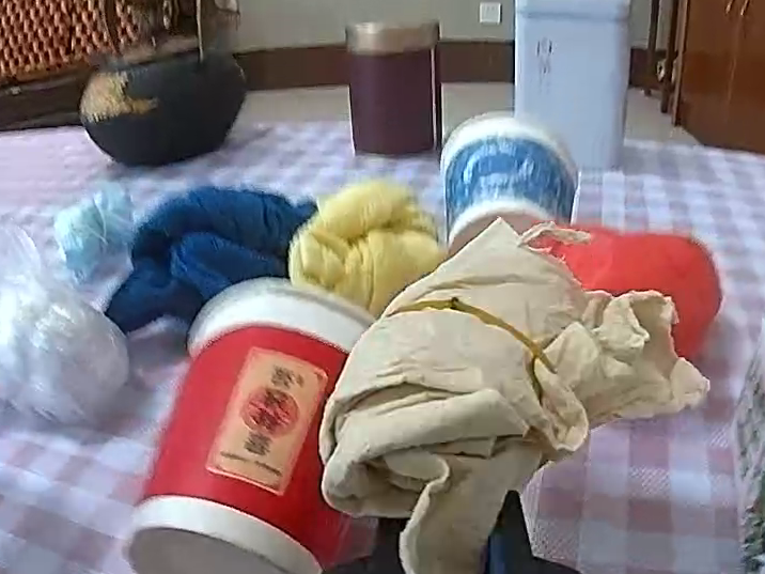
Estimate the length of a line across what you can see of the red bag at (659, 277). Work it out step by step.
Physical span ~ 6.2 cm
Opposite edges: (584, 223), (715, 317)
Span in pixels = sqrt((715 - 584)**2 + (317 - 223)**2) = 161 px
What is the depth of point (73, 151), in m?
0.556
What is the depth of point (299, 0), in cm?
234.9
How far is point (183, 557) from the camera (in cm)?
14.6
